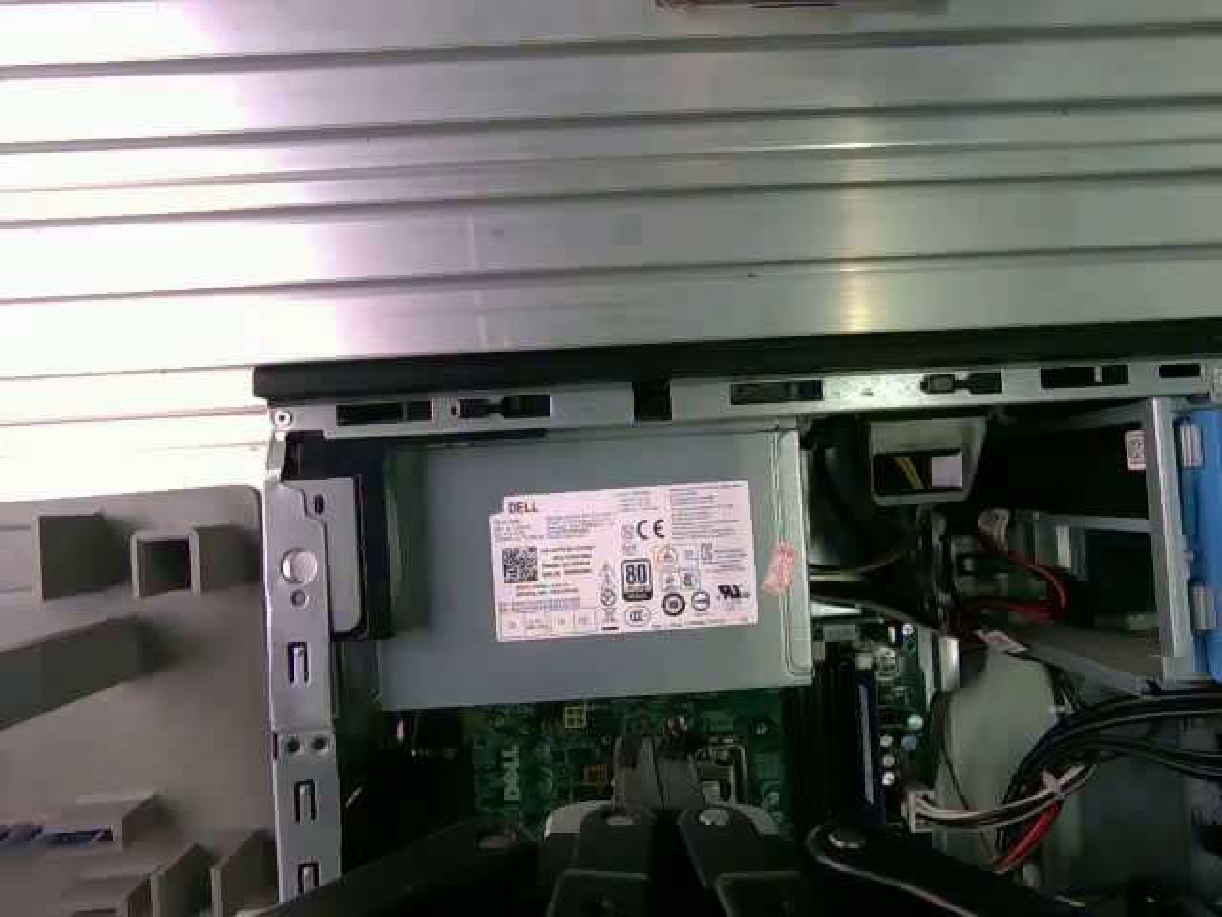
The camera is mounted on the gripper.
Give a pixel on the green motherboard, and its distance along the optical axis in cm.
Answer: [575, 734], 36 cm
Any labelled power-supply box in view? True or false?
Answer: true
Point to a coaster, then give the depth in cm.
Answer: I can't find the coaster in this picture.
